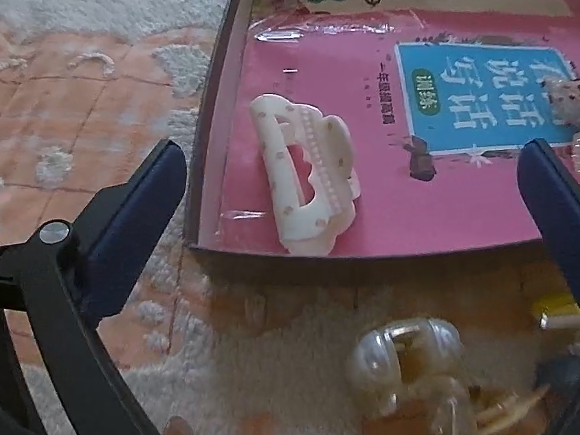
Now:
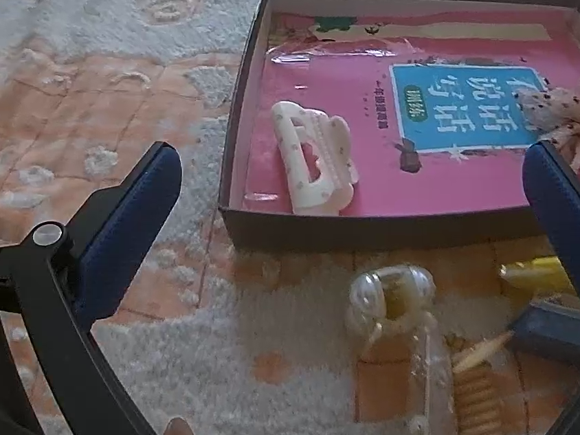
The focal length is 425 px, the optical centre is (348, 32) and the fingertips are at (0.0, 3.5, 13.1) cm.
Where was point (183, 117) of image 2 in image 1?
[148, 109]
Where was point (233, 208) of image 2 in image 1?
[205, 244]
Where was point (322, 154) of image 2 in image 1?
[316, 165]
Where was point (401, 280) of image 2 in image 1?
[420, 340]
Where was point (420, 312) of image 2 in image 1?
[443, 377]
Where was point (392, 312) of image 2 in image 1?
[407, 375]
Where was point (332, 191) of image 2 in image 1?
[329, 217]
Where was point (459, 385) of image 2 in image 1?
out of view
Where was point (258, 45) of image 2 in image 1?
[238, 20]
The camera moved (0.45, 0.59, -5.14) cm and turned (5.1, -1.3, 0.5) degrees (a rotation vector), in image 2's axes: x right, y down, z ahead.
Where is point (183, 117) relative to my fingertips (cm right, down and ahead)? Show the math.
Match in image 1: (148, 109)
Lens distortion: large, but it has little effect on this depth
With the camera's turn undone = (148, 109) rotated by (-5.1, 1.3, -0.5) degrees = (157, 150)
Disparity in y = 150 - 117 = 33 px
Pixels from centre = 150 - 32 = 118 px
Depth = (focal length · move down - pixels from centre · move ahead) / disparity = (425 · 0.59 - 118 · (-5.14)) / 33 = (250.75 - (-606.52)) / 33 = 857.27 / 33 = 26.0 cm
Right of the camera ≈ -10.9 cm
Down from the camera ≈ 5.6 cm
From the fingertips = (right, down, depth) - fingertips = (-10.9, 5.6, 26.0) - (0.0, 3.5, 13.1) = (-10.9, 2.1, 12.9) cm
Between the fingers? no
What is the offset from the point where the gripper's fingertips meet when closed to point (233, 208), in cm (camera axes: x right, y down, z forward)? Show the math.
Match in image 1: (205, 244)
Lens distortion: too large to triangulate
Estimated depth ≈ 18.6 cm
Right of the camera ≈ -5.5 cm
Down from the camera ≈ 8.5 cm
From the fingertips = (right, down, depth) - fingertips = (-5.5, 8.5, 18.6) - (0.0, 3.5, 13.1) = (-5.5, 5.0, 5.5) cm
Between the fingers? no
